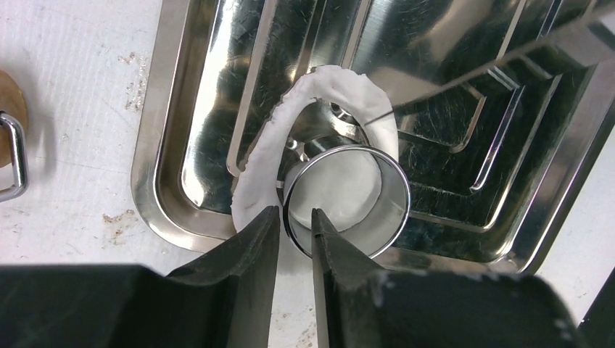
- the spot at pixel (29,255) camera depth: 15.6 cm
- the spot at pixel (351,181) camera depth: 17.0 cm
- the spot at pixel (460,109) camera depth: 18.1 cm
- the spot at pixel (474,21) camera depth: 16.8 cm
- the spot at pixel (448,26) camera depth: 16.6 cm
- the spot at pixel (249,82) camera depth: 15.4 cm
